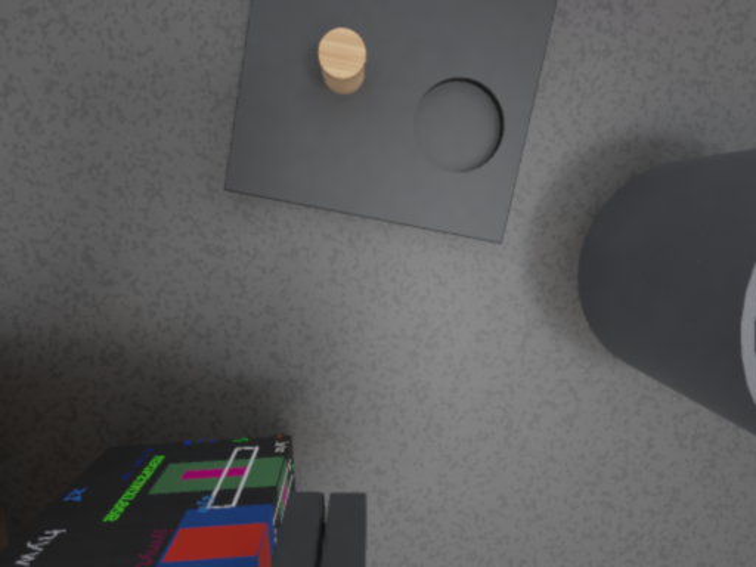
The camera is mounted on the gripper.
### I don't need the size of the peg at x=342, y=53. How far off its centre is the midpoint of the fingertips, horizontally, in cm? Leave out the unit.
12

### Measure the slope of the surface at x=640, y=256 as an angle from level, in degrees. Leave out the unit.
90

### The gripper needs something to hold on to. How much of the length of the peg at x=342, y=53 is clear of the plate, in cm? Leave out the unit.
2

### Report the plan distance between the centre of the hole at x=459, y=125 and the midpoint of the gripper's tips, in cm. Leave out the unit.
11

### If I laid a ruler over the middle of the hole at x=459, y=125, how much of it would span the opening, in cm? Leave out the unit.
3

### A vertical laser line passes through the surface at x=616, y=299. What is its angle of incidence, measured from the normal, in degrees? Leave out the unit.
90

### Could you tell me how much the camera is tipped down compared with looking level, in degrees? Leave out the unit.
81

